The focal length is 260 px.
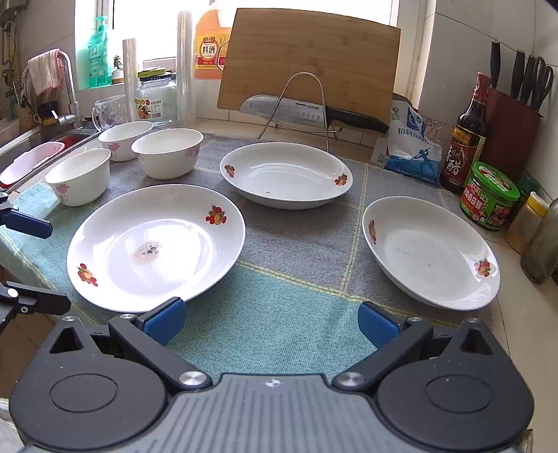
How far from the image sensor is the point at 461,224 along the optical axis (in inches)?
11.77

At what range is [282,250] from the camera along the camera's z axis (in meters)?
0.288

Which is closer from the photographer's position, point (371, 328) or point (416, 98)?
point (371, 328)

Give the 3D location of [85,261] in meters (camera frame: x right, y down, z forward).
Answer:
(-0.190, 0.032, 0.212)

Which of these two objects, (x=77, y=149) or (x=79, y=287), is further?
(x=77, y=149)

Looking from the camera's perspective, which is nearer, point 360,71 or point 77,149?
point 360,71

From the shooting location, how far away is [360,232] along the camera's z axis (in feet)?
1.061

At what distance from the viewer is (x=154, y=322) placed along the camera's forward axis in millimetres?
98

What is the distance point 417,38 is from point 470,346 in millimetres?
680

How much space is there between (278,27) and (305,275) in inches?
19.65

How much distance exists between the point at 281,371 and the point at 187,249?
0.488ft

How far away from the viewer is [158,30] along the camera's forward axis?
2.143ft

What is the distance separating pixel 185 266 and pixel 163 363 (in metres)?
0.190

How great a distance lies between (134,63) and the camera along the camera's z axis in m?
0.533

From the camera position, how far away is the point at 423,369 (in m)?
0.053

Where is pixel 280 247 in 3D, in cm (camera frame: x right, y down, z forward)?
(0.2, 2.3, 29.3)

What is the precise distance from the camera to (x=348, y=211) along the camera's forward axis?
356mm

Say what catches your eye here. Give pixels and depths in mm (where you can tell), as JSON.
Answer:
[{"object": "dark vinegar bottle", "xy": [465, 143], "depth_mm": 388}, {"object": "green-lidded jar", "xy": [489, 197], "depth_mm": 334}, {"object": "blue-and-white bag", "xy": [413, 147], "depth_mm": 445}, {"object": "bamboo cutting board", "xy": [311, 61], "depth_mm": 461}, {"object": "green soap bottle", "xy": [98, 54], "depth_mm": 623}, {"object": "knife block", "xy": [512, 126]}]
